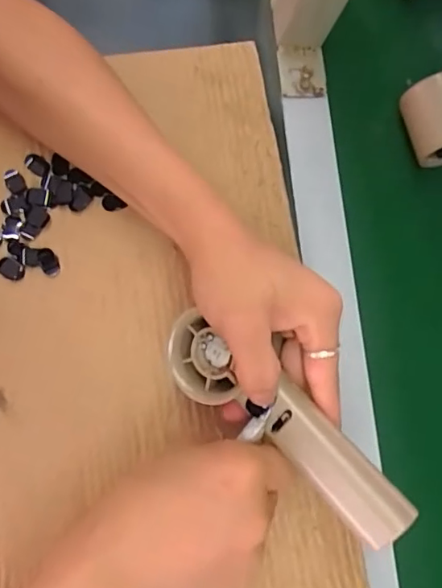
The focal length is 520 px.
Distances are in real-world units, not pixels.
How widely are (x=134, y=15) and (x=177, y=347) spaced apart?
1.140 ft

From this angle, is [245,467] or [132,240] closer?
[245,467]

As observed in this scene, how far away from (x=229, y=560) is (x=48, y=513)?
0.12 metres

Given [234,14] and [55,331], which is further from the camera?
[234,14]

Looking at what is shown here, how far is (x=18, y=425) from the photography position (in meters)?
0.35

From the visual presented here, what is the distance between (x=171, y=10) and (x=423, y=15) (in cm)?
23.0

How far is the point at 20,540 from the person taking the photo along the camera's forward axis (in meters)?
0.33

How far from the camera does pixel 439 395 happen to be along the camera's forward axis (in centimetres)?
55.0

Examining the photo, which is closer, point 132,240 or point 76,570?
point 76,570

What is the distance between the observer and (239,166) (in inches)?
15.48

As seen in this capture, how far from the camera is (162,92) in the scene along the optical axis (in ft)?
1.33

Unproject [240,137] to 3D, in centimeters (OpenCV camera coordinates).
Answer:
(1.5, -12.3, 39.7)

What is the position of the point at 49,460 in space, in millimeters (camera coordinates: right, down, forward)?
(-113, 108, 344)

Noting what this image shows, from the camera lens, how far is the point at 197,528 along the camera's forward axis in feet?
0.92

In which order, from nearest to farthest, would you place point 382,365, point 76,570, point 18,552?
point 76,570, point 18,552, point 382,365

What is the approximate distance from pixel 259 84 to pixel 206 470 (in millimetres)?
291

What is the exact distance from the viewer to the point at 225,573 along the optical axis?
0.921 feet

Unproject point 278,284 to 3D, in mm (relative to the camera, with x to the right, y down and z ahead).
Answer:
(32, -6, 296)

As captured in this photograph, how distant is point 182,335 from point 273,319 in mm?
64

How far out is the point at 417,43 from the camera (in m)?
0.45

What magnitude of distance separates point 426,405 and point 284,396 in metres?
0.30

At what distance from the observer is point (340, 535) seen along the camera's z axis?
1.193 feet

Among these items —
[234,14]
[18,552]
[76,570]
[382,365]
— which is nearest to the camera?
[76,570]
